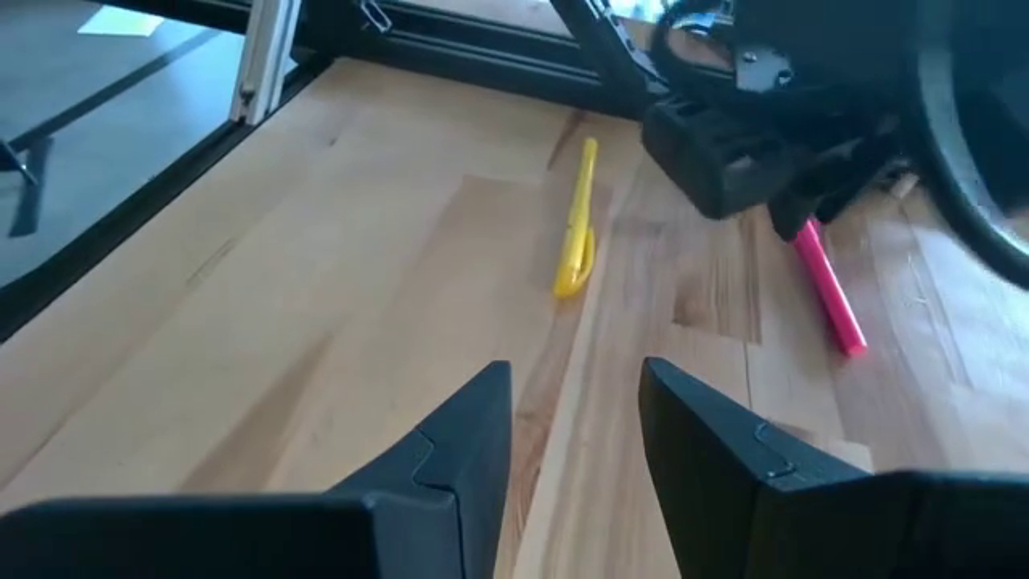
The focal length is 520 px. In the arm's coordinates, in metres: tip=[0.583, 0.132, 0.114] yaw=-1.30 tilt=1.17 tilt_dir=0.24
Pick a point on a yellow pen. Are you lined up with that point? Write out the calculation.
Yellow pen: at (574, 242)
Going straight down, the gripper lands at: (531, 553)
Offset right in the picture ≈ 0.022 m
Offset up in the picture ≈ 0.146 m
Picture right, in the arm's axes = (cos(yaw), sin(yaw)) = (cos(-1.30), sin(-1.30)) = (0.267, -0.964)
Picture up, in the arm's axes = (-sin(yaw), cos(yaw)) = (0.964, 0.267)
Move = offset right * picture right + offset up * picture up = 0.022 * (0.267, -0.964) + 0.146 * (0.964, 0.267) = (0.147, 0.018) m
Target = tip + move = (0.583, 0.132) + (0.147, 0.018) = (0.730, 0.150) m
Length of the move = sqrt(0.147^2 + 0.018^2) = 0.148 m
Lined up (within 0.02 m)? 0.148 >= 0.02, so no
